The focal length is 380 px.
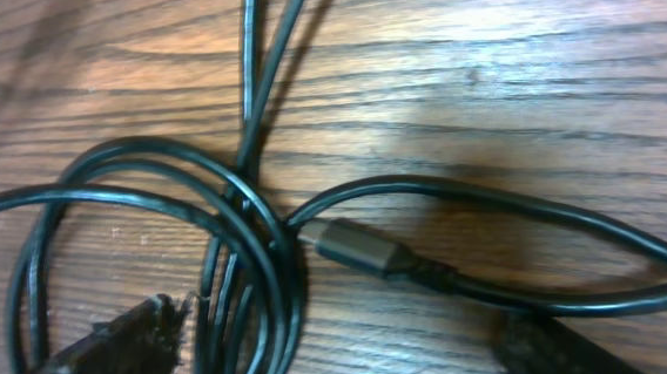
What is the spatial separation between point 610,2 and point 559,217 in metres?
0.051

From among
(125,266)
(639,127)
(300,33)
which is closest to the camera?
(639,127)

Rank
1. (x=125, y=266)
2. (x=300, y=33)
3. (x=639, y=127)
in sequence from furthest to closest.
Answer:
(x=125, y=266) > (x=300, y=33) > (x=639, y=127)

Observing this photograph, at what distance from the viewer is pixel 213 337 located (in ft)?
0.397

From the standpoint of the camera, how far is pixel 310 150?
0.111 metres

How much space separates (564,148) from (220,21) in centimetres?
10.4

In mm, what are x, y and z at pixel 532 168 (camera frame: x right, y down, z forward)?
(49, -5, 92)

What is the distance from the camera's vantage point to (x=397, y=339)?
0.107 metres

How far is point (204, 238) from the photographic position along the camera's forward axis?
0.125m

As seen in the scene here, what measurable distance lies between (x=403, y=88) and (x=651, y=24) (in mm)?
57

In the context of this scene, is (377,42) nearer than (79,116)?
Yes

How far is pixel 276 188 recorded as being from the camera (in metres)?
0.115

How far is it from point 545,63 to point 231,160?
0.298 ft

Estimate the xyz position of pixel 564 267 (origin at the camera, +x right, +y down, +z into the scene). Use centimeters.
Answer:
(5.7, 2.0, 9.1)

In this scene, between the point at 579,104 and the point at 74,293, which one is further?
the point at 74,293

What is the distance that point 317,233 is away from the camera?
0.111 meters

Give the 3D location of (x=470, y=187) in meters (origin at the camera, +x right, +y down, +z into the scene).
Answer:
(0.035, 0.000, 0.096)

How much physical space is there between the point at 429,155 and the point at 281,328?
66 millimetres

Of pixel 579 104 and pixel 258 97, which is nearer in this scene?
pixel 579 104

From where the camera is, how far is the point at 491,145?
0.310 ft

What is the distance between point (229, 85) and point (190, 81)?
15mm

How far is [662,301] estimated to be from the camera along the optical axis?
0.082 metres

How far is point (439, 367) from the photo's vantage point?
10.4 cm
